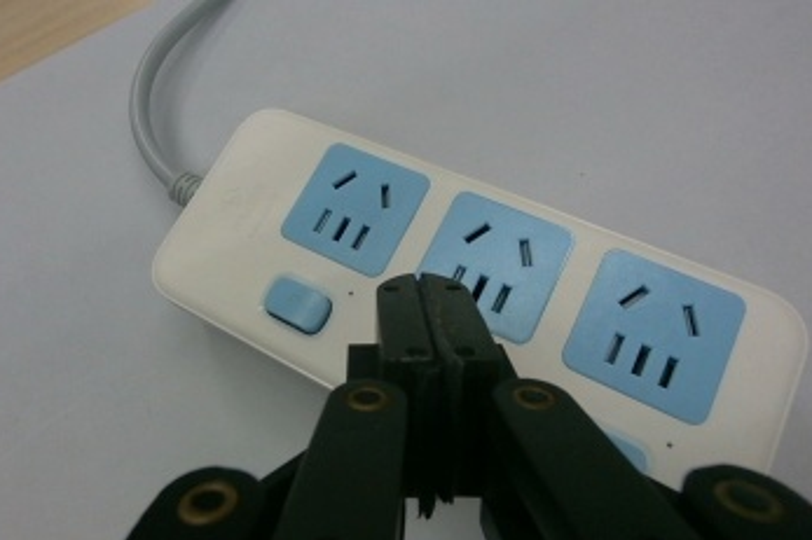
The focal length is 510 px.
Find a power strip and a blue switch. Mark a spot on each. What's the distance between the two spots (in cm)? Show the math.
Power strip: pixel (319, 216), depth ≈ 14.7 cm
Blue switch: pixel (298, 305), depth ≈ 13.7 cm
Gap in the image plane ≈ 2.6 cm
Depth gap = 14.7 - 13.7 = 1.0 cm
Straight-line distance = sqrt(gap in the image plane^2 + depth gap^2) = sqrt(2.6^2 + 1.0^2) = 2.8 cm
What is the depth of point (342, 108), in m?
0.195
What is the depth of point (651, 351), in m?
0.121
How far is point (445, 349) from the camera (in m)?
0.081
